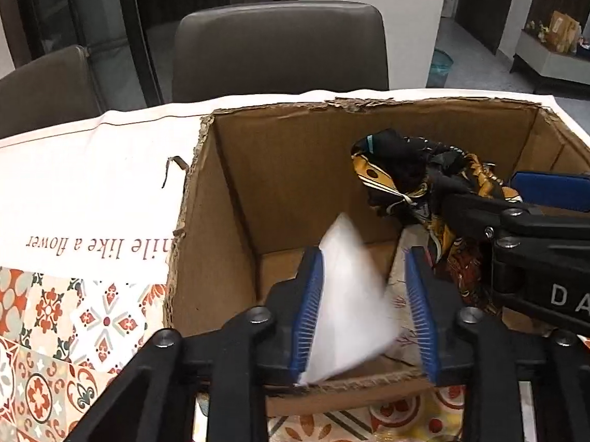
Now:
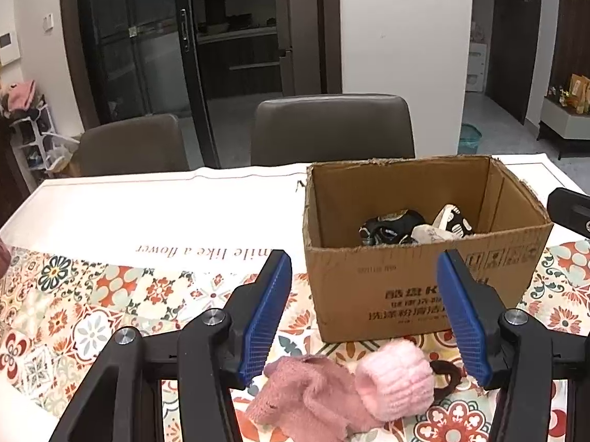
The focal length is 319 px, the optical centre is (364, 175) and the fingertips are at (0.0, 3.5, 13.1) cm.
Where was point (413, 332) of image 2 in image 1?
[403, 392]
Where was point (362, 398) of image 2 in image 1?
out of view
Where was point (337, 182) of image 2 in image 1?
[266, 141]
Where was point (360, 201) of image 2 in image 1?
[311, 172]
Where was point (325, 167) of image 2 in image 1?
[242, 116]
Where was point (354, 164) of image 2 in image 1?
[296, 109]
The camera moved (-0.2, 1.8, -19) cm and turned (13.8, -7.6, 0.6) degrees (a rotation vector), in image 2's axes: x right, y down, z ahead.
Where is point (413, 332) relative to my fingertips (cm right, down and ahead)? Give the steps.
Same point in image 1: (403, 392)
Lens distortion: too large to triangulate
Depth by eye: about 32.4 cm
Right of the camera: about 5.5 cm
Down from the camera: about 17.6 cm
From the fingertips = (right, down, depth) - fingertips = (5.5, 17.6, 32.4) - (0.0, 3.5, 13.1) = (5.5, 14.1, 19.3) cm
Would the fingertips close on that exact spot? no
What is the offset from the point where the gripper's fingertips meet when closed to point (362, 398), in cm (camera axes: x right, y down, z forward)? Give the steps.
Same point in image 1: out of view, so can't triangulate
Depth by eye: about 26.0 cm
Right of the camera: about -0.1 cm
Down from the camera: about 22.2 cm
From the fingertips = (right, down, depth) - fingertips = (-0.1, 22.2, 26.0) - (0.0, 3.5, 13.1) = (-0.1, 18.7, 12.9) cm
Would the fingertips close on that exact spot? no
